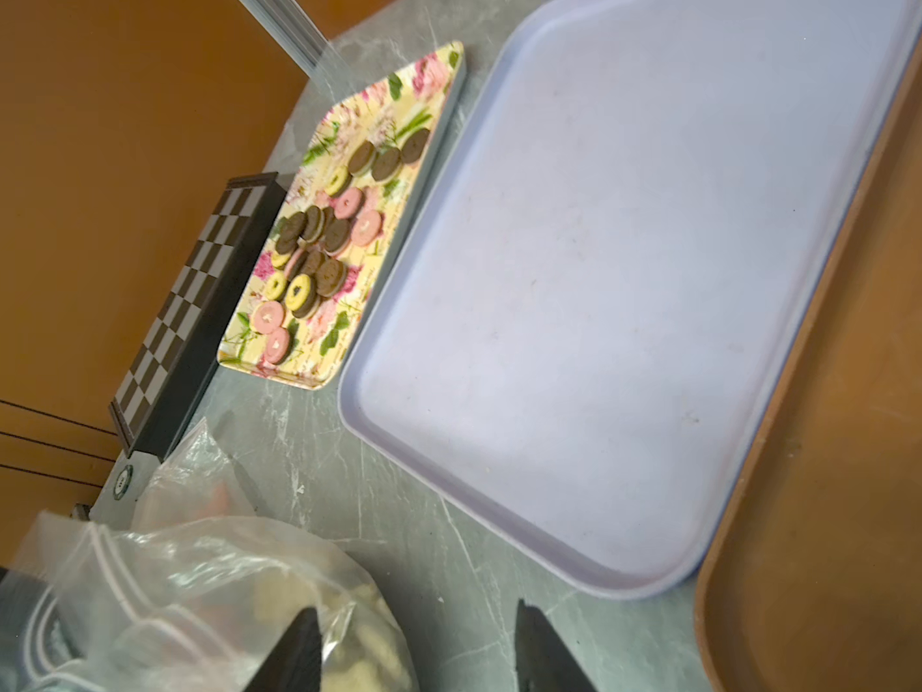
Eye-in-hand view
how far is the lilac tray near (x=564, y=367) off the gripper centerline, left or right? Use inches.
Right: 2.7 in.
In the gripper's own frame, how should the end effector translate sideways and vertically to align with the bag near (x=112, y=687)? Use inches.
Left: 3.9 in, down: 2.3 in.
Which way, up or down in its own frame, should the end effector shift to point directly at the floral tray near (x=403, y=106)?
Up.
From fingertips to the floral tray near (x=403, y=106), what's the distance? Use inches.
About 16.8 in.
